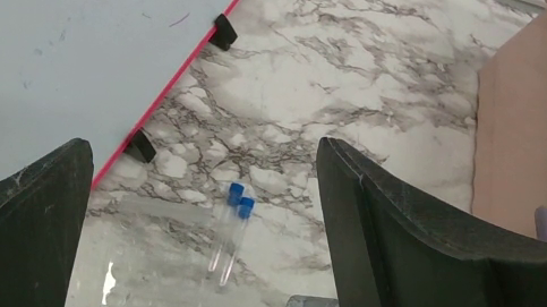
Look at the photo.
If the gripper is at the image centre, which way, right or left, must it move in the image to get away from the pink rectangular plastic tub at (524, 160)?
=> left
Which way, right or left, is the wrong direction to pan the camera to centre the pink rectangular plastic tub at (524, 160)?
=> left
